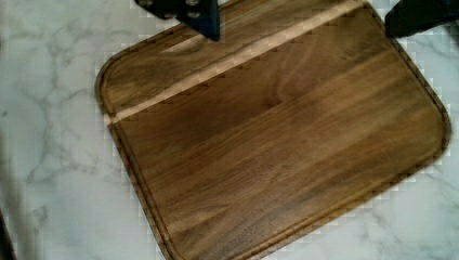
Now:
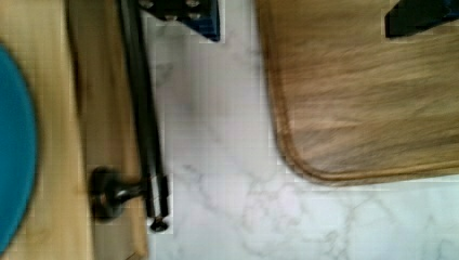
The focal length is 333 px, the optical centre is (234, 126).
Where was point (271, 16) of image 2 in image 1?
[126, 136]
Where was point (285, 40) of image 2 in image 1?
[144, 153]
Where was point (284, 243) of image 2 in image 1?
out of view
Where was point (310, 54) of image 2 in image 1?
[169, 159]
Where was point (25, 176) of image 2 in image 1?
out of view
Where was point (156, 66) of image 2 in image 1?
[31, 213]
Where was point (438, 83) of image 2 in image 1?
[282, 150]
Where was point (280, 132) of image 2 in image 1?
[161, 241]
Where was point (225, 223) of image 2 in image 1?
out of view
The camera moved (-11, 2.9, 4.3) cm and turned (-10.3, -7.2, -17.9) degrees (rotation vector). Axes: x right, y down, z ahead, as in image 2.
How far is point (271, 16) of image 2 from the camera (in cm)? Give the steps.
Match in image 1: (126, 136)
Lens distortion: small
Corrected for the turn = (126, 136) rotated by (10.3, 7.2, 17.9) degrees = (180, 50)
Disparity in x = 180 - 271 = -91 px
Pixels from centre = 180 - 234 = -54 px
Depth = (focal length · move right - pixels from centre · move ahead) / disparity = (333 · (-11) - (-54) · 4.3) / (-91) = (-3663 - (-232.2)) / (-91) = -3430.8 / (-91) = 37.7 cm
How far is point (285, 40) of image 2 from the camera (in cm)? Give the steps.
Match in image 1: (144, 153)
Lens distortion: small
Corrected for the turn = (144, 153) rotated by (10.3, 7.2, 17.9) degrees = (192, 72)
Disparity in x = 192 - 285 = -93 px
Pixels from centre = 192 - 234 = -42 px
Depth = (focal length · move right - pixels from centre · move ahead) / disparity = (333 · (-11) - (-42) · 4.3) / (-93) = (-3663 - (-180.6)) / (-93) = -3482.4 / (-93) = 37.4 cm
